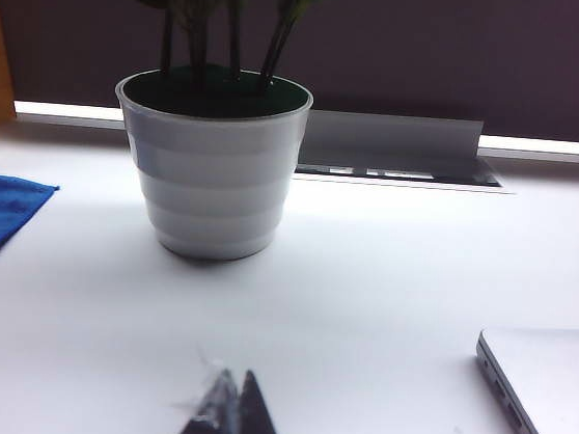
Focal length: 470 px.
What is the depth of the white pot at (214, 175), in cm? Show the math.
Physical size: about 12.4 cm
Edges: (135, 163), (290, 177)
Size in pixels = sqrt((290 - 135)^2 + (177 - 163)^2) = 156 px
Depth = focal length * physical size / size in pixels = 470 * 12.4 / 156 = 37.4 cm
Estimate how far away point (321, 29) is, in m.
0.629
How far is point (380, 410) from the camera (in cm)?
27.5
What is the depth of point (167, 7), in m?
0.320
